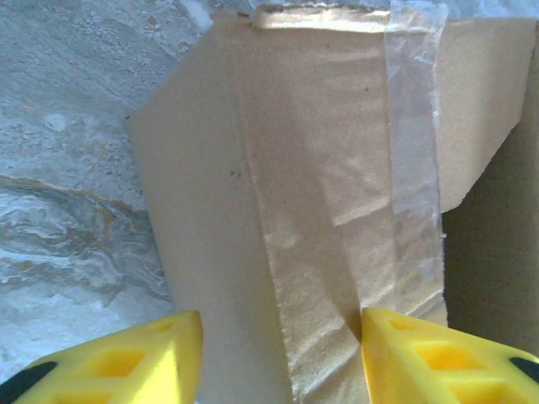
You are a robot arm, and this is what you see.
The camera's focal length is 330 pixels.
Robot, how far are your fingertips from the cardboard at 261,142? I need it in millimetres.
53
